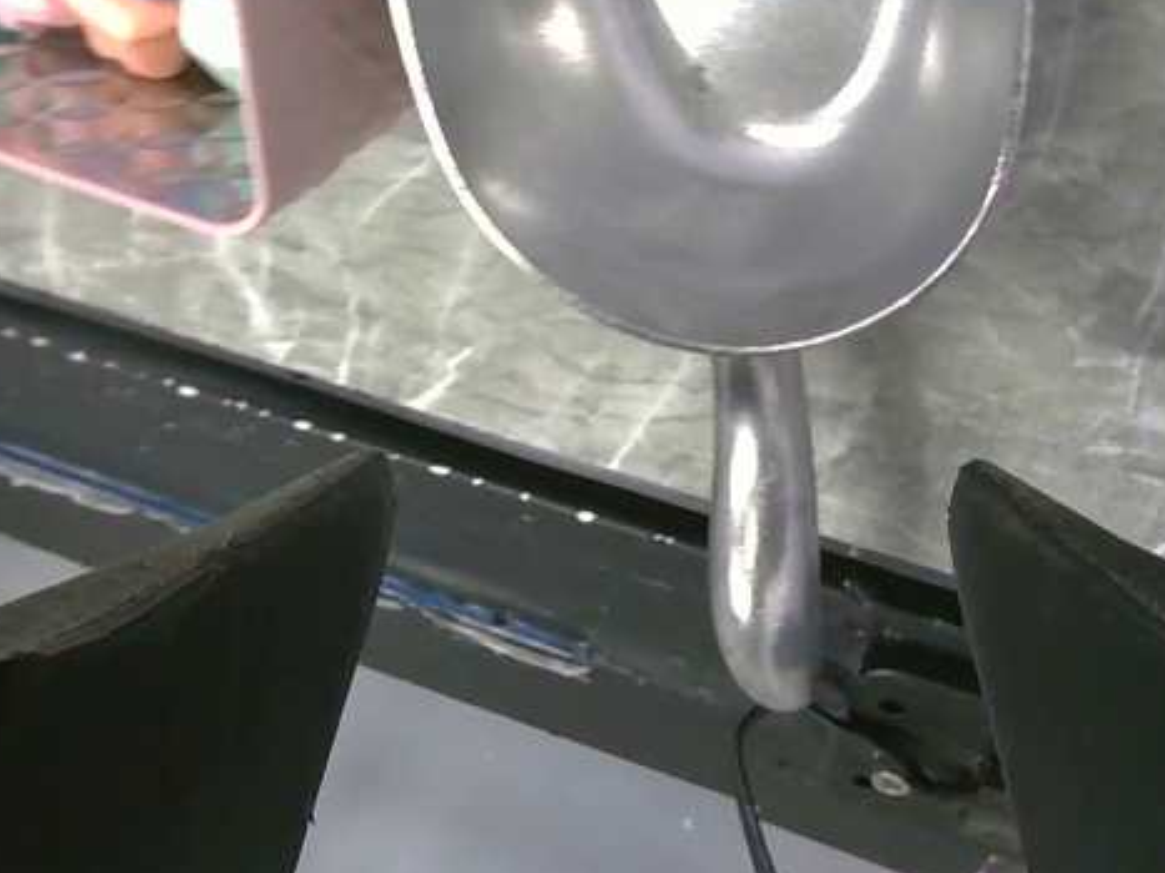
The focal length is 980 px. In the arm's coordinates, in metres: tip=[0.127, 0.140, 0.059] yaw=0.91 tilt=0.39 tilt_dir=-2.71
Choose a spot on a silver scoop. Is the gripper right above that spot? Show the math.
Silver scoop: pixel (709, 6)
Spot straight below the gripper: (706, 402)
Error right in the picture ≈ -0.011 m
Error up in the picture ≈ 0.053 m
Picture right, in the arm's axes = (cos(yaw), sin(yaw)) = (cos(0.91), sin(0.91)) = (0.614, 0.790)
Picture up, in the arm's axes = (-sin(yaw), cos(yaw)) = (-0.790, 0.614)
Move = error right × picture right + error up × picture up = -0.011 × (0.614, 0.790) + 0.053 × (-0.790, 0.614) = (-0.049, 0.024) m
Goal = tip + move = (0.127, 0.140) + (-0.049, 0.024) = (0.078, 0.164) m
Length of the move = √((-0.049)² + 0.024²) = 0.055 m
Lined up (within 0.02 m)? 0.055 ≥ 0.02, so no
